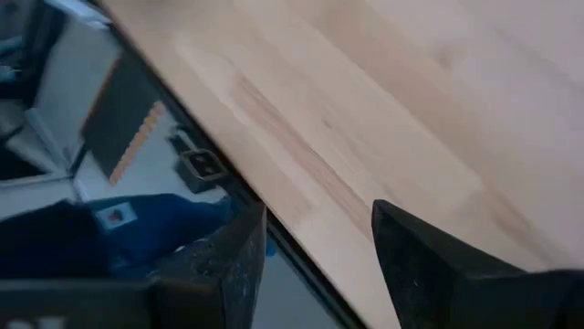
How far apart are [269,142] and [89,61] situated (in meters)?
0.38

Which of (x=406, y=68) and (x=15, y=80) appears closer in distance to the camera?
(x=406, y=68)

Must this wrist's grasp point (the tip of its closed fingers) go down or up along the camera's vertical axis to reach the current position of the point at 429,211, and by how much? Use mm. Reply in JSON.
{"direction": "down", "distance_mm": 25}

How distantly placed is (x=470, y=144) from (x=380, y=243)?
209mm

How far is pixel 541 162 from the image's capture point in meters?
0.24

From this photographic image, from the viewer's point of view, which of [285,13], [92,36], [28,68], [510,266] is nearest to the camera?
[510,266]

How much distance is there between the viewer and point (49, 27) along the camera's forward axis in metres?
0.52

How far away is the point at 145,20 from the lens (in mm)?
430

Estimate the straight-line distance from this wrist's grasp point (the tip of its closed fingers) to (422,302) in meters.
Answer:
0.04

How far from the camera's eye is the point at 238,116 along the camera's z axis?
0.37 meters

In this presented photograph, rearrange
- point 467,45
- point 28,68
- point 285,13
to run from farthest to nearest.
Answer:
point 28,68 > point 285,13 > point 467,45

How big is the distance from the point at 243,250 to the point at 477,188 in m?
0.26

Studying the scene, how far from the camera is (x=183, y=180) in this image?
0.35 m

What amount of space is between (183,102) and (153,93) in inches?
2.30

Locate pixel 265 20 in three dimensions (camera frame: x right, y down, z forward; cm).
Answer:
(-3.1, -16.5, 33.7)

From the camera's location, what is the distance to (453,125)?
0.858 feet

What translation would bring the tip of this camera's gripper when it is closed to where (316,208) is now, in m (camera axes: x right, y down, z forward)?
(0.017, 0.030, 0.225)

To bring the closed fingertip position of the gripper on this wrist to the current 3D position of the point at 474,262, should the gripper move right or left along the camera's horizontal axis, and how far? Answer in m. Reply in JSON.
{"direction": "right", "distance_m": 0.028}

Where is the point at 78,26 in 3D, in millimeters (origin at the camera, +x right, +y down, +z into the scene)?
(-365, -238, 502)

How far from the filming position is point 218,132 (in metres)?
0.39

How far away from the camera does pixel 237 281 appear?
6.8 centimetres

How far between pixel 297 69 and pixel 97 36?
0.38 m

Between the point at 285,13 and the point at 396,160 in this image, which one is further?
the point at 285,13

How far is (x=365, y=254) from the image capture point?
31.3cm

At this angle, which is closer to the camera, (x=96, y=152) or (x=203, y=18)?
(x=203, y=18)

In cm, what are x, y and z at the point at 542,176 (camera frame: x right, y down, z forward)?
(20.2, 0.9, 23.6)

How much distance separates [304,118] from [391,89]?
9.6cm
